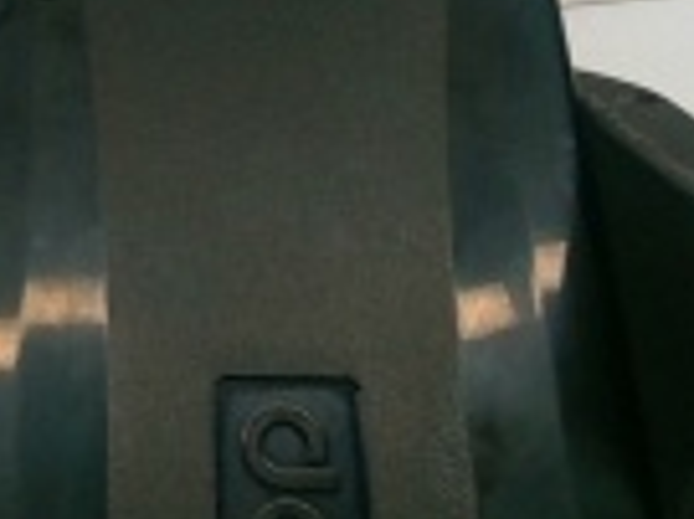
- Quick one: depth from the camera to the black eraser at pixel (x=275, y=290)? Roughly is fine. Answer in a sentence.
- Seen from the camera, the black eraser at pixel (x=275, y=290) lies at a depth of 0.07m.
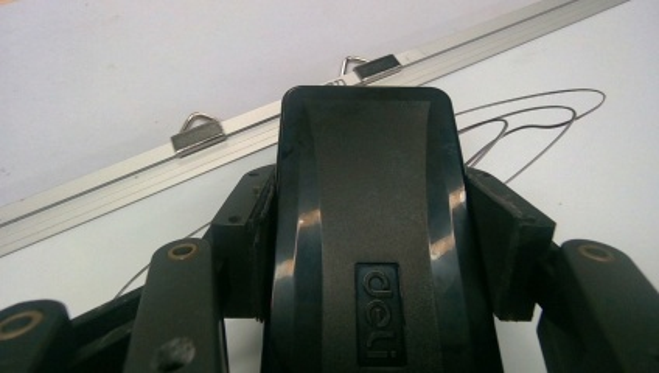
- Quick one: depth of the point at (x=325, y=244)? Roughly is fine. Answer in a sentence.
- Seen from the camera, the point at (x=325, y=244) lies at a depth of 0.07m.
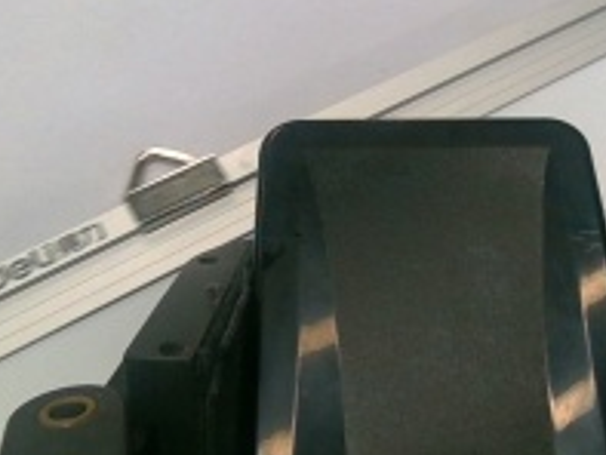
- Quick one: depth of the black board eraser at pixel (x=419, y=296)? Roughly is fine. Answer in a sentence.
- Seen from the camera, the black board eraser at pixel (x=419, y=296) lies at a depth of 0.08m.
